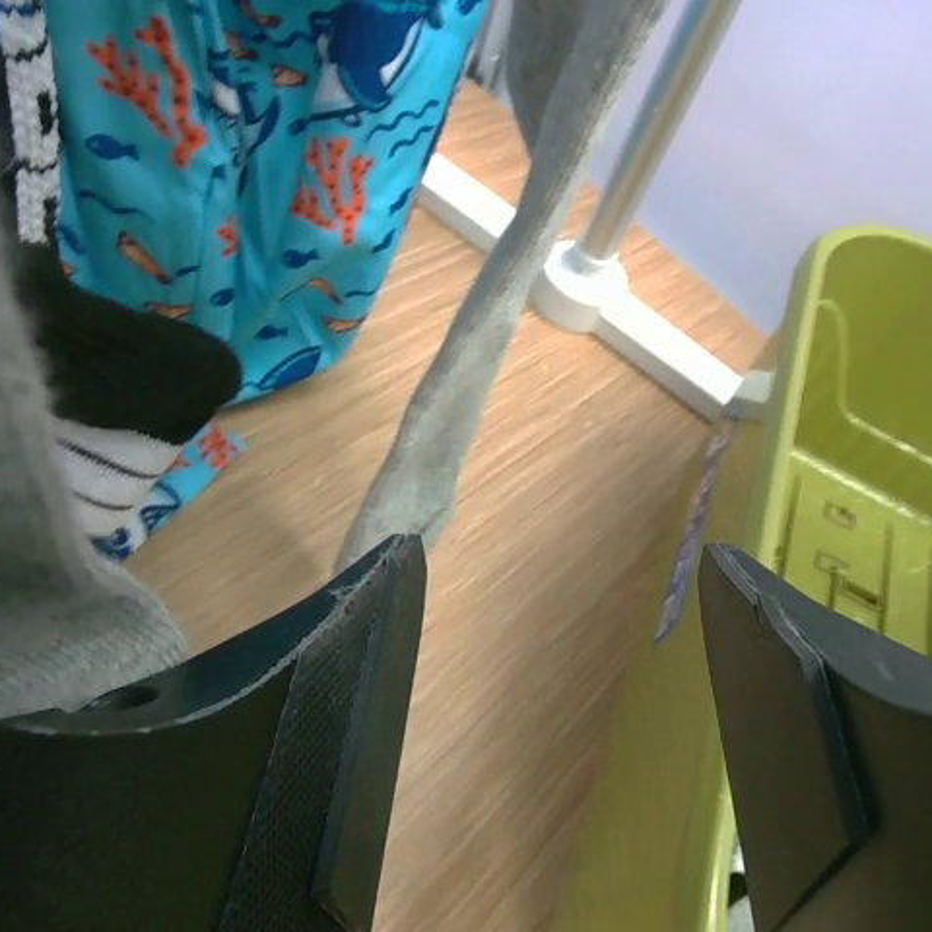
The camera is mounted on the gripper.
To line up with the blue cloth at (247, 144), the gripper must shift left.
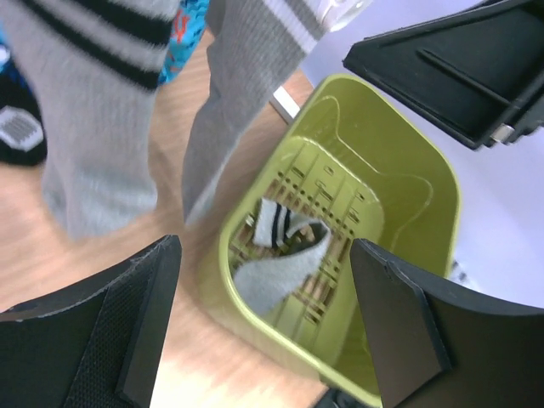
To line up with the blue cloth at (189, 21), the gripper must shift left.
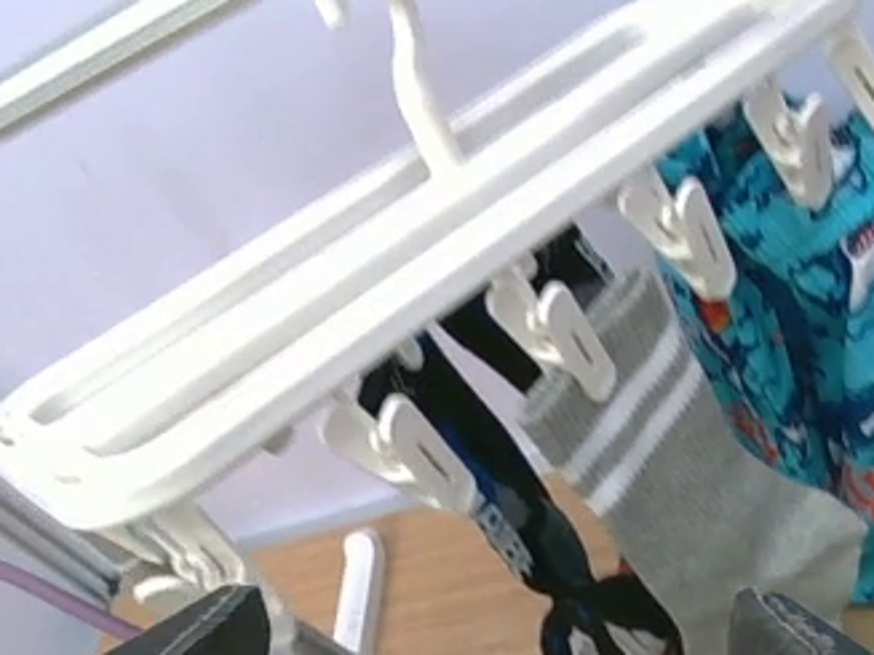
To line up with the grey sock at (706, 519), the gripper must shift right.
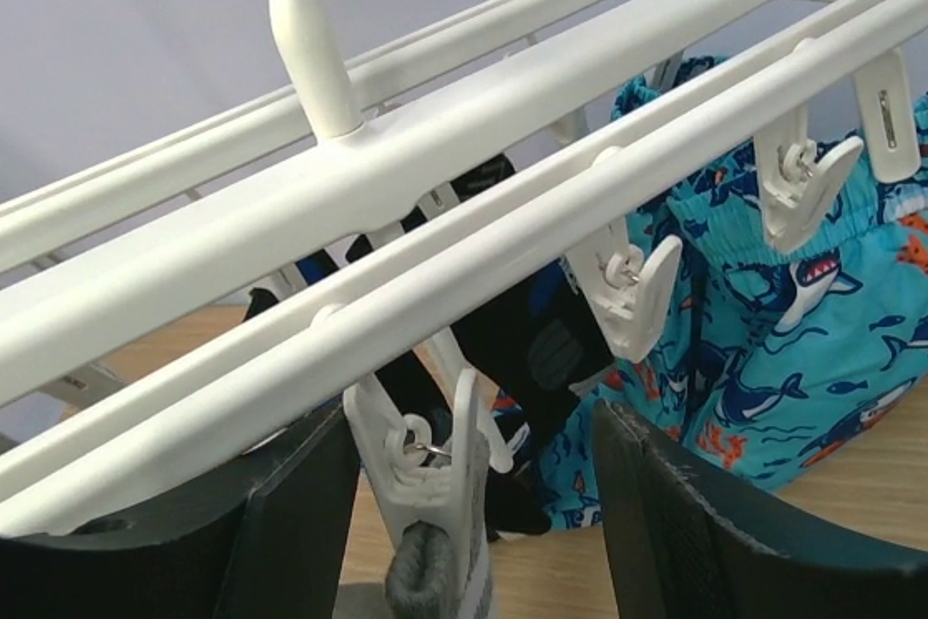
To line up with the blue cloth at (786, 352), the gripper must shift right.
